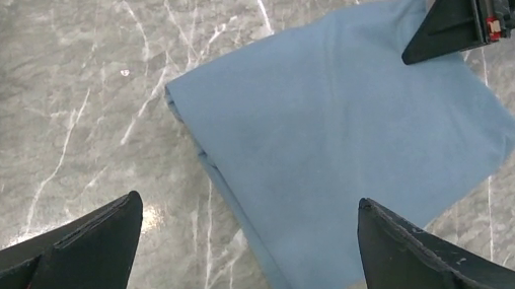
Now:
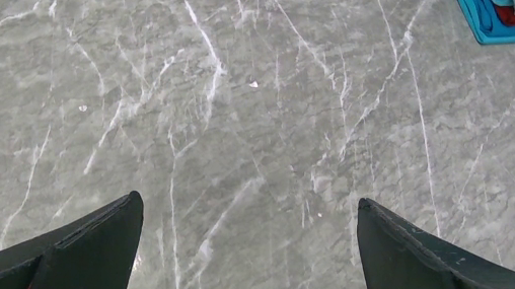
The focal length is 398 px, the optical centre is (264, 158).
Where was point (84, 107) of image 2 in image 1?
[126, 72]
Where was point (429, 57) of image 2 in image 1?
[504, 49]
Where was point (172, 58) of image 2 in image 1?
[224, 25]
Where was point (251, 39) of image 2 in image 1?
[311, 11]
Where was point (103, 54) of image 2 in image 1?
[151, 15]
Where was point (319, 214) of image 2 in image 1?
hidden
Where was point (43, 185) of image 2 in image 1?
[78, 151]
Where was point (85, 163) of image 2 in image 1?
[123, 133]
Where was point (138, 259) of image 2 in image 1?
[170, 240]
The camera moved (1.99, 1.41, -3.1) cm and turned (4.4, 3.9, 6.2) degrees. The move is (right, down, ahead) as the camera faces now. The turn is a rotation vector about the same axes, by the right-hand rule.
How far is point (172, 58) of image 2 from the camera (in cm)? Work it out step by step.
In image 1: (224, 25)
Lens distortion: small
With the camera's turn undone = (224, 25) rotated by (-4.4, -3.9, -6.2) degrees = (185, 63)
Parallax in x = 185 − 172 = 13 px
Pixels from centre = 185 − 264 = -79 px
Depth = (focal length × move right − pixels from centre × move ahead) ÷ parallax = (398 × 1.99 − (-79) × (-3.1)) ÷ 13 = (792.02 − 244.9) ÷ 13 = 547.12 ÷ 13 = 42.1 cm
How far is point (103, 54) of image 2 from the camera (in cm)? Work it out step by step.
In image 1: (151, 15)
Lens distortion: small
With the camera's turn undone = (151, 15) rotated by (-4.4, -3.9, -6.2) degrees = (111, 60)
Parallax in x = 111 − 103 = 8 px, too small to triangulate
Depth by eye ≈ 40.7 cm
